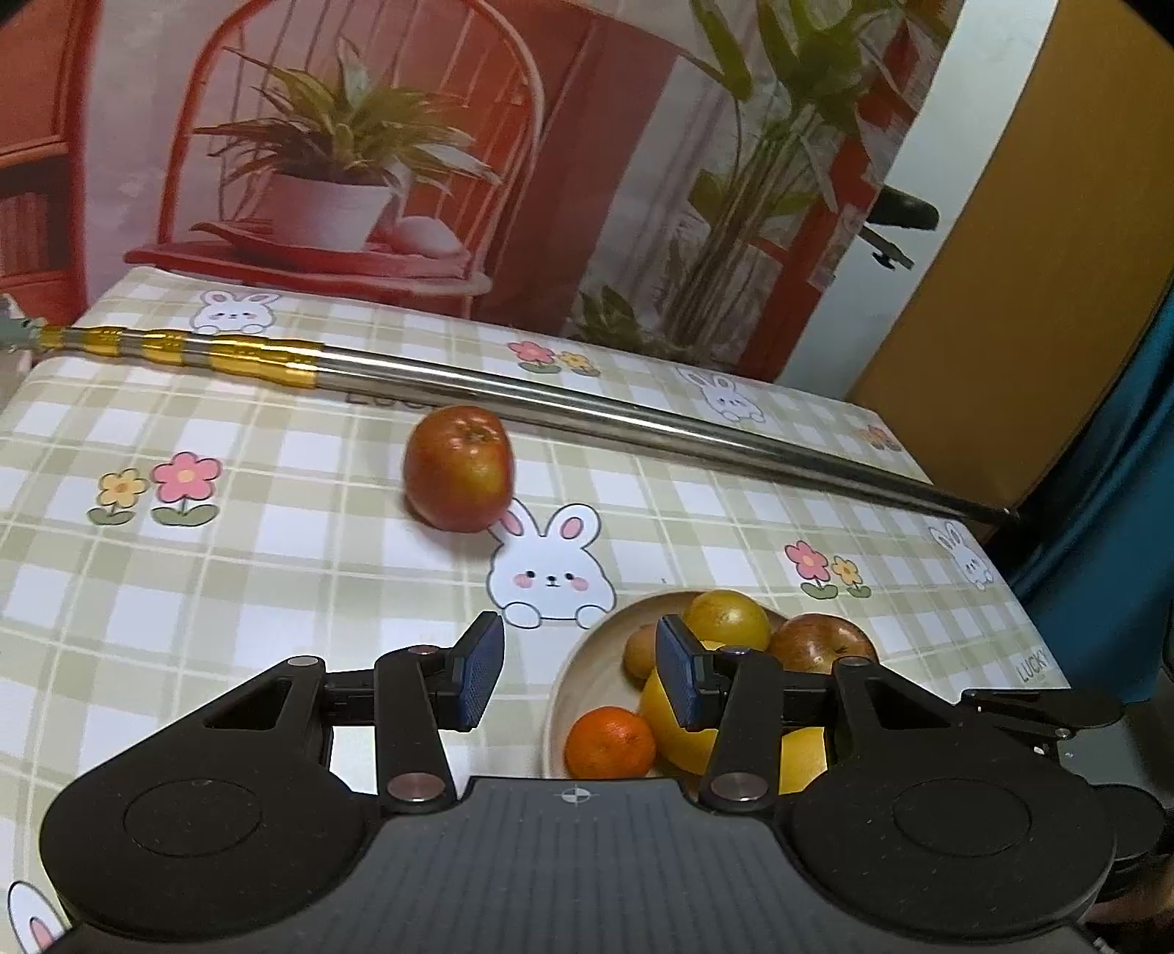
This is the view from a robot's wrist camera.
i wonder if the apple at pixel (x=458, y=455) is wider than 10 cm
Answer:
no
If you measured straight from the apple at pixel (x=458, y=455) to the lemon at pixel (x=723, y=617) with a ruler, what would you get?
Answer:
14.8 cm
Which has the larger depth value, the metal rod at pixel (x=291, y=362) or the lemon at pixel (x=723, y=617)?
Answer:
the metal rod
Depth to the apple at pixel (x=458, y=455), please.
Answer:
25.9 cm
